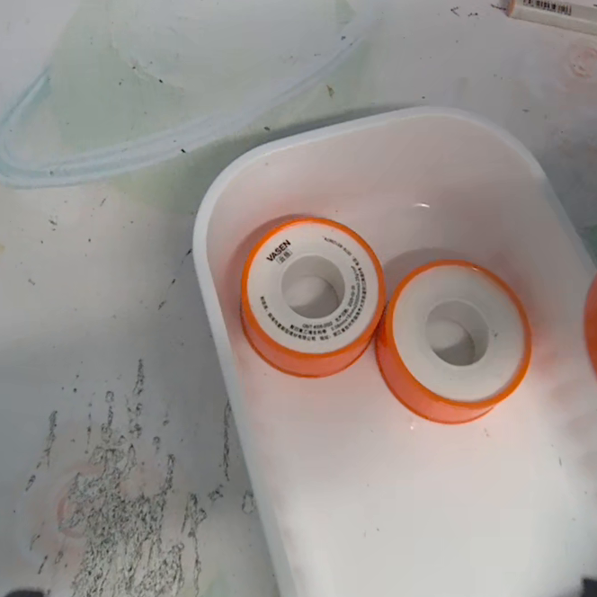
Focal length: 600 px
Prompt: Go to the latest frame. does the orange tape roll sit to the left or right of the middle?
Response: right

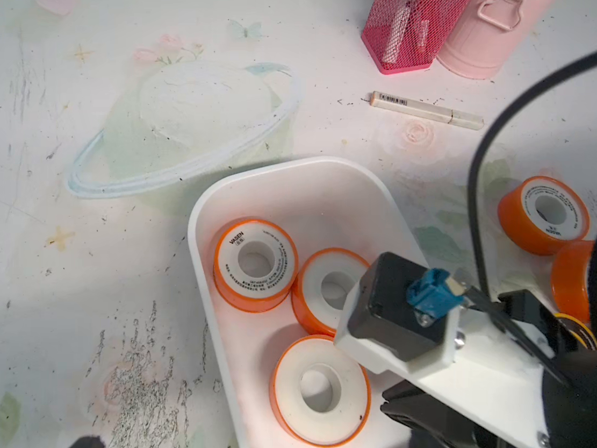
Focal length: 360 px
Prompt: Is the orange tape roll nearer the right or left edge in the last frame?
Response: right

